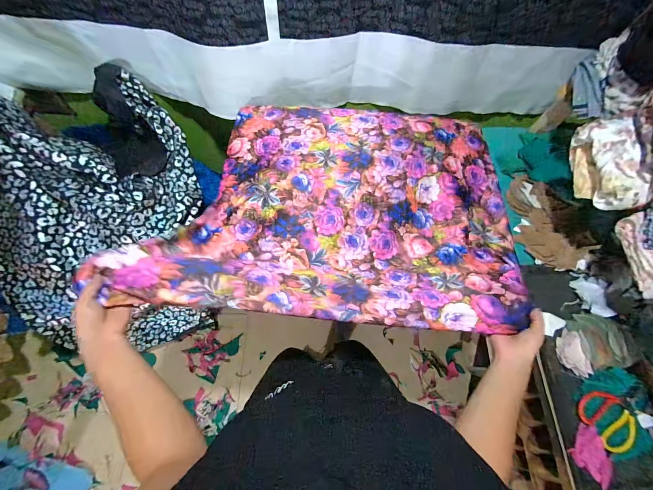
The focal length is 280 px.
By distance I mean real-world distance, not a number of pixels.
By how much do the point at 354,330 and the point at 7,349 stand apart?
4.683 ft

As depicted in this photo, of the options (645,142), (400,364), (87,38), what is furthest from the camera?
(400,364)

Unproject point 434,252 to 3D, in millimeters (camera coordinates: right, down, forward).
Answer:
(257, 17, 658)

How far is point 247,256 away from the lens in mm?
623

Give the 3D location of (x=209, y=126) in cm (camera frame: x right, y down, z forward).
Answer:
(-47.0, -47.5, 111.6)

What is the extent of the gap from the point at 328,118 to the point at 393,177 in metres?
0.258

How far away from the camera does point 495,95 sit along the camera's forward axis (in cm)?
93.0

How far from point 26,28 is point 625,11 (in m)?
1.663

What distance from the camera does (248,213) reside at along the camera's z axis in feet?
2.147

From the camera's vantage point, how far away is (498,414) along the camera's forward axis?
0.418 meters

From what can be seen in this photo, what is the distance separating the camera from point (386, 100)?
98.8cm

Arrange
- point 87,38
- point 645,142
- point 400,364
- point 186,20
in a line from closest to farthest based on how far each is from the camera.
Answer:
point 645,142, point 186,20, point 87,38, point 400,364

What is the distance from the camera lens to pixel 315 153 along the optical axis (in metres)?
0.710

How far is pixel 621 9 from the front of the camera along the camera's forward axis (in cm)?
67.6

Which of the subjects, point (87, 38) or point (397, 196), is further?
point (87, 38)

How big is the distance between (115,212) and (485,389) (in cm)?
88.4

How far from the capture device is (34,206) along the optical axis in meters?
0.717

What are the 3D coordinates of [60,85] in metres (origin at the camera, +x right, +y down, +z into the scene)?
(-0.939, -0.564, 0.981)

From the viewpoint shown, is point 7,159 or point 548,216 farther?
point 548,216

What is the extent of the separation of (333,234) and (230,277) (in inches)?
10.26

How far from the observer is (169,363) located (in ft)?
3.889

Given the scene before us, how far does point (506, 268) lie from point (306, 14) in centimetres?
75.3

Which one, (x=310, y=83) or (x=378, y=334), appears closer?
(x=310, y=83)
